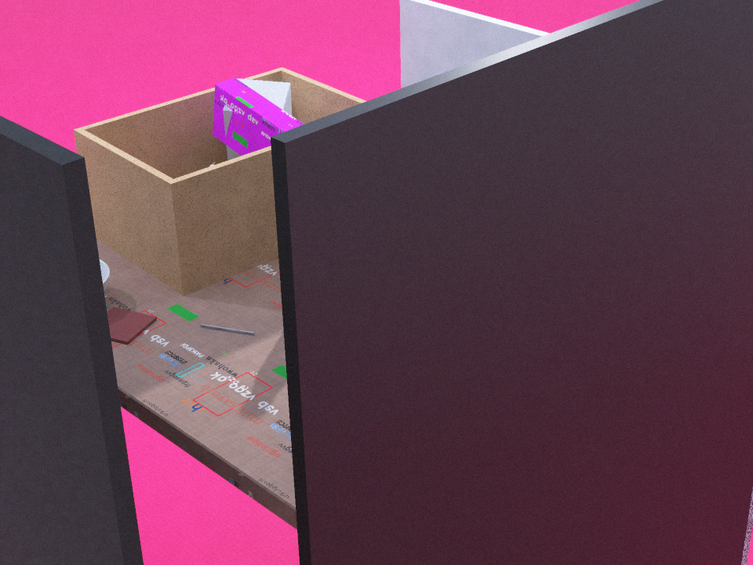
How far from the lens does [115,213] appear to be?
6.069 feet

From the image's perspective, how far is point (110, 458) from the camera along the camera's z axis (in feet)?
3.64

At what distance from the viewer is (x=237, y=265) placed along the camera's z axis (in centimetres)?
181.8

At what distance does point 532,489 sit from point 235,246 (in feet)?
1.75

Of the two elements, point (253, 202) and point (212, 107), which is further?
point (212, 107)

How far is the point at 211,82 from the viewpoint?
4.87m

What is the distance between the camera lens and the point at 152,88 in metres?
4.83

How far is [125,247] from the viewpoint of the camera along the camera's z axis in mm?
1863

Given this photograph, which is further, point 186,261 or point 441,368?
point 186,261

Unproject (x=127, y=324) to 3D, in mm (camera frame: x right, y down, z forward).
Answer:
(-330, 56, 1700)

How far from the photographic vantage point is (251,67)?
5.01 m

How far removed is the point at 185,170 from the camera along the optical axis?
2010 mm

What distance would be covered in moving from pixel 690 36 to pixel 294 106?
737 mm

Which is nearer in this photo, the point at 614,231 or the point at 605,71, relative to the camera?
the point at 605,71

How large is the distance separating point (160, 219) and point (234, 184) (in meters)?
0.11

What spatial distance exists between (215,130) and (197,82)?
118.13 inches

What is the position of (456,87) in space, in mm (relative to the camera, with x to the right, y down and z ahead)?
(78, -192, 1264)
